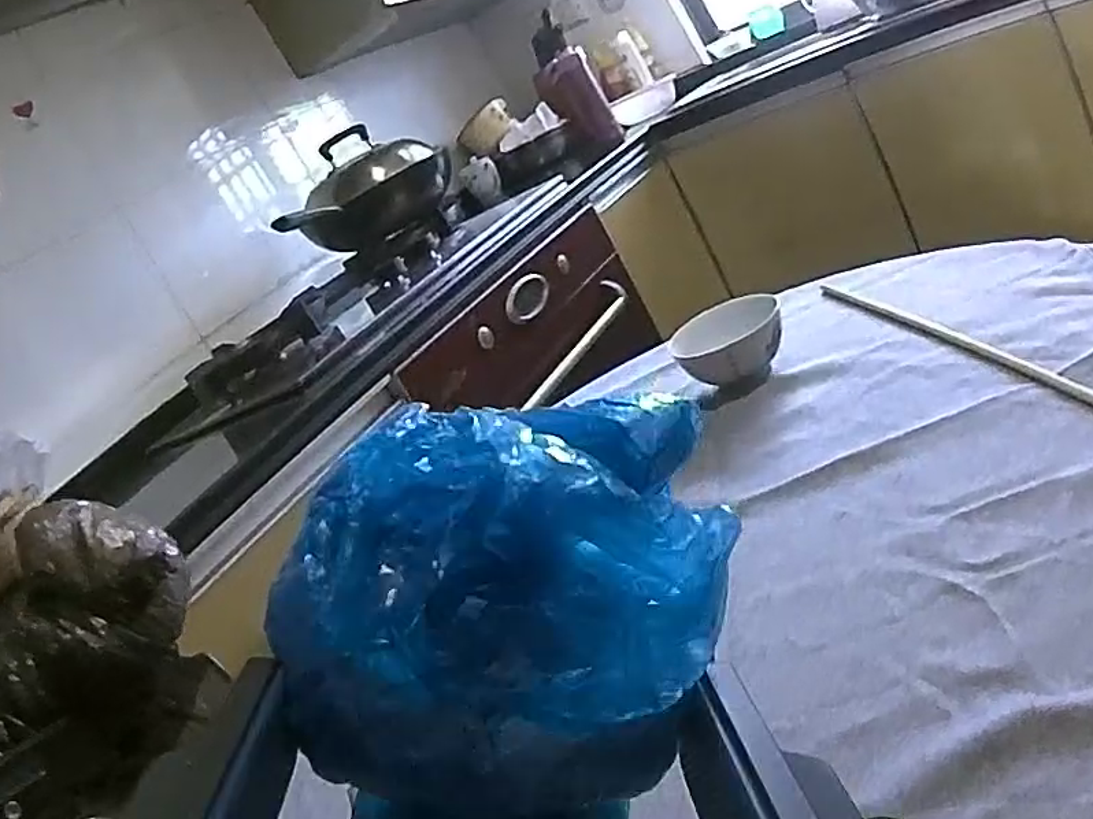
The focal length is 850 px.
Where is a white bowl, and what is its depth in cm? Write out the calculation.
Pixel: (727, 340)
Endpoints: (680, 368), (782, 326)
Apparent size = √((782 − 680)² + (368 − 326)²) = 110 px
Real size ≈ 10.1 cm
Distance = focal length × real size / apparent size = 850 × 10.1 / 110 = 78.0 cm
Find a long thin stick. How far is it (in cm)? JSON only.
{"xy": [1030, 373], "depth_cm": 50.9}
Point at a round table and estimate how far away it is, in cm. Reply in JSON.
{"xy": [1084, 584], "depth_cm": 34.3}
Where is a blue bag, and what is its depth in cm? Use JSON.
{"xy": [495, 611], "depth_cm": 10.5}
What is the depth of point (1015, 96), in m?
1.18
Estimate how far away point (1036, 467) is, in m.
0.43
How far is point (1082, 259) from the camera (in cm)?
58.5
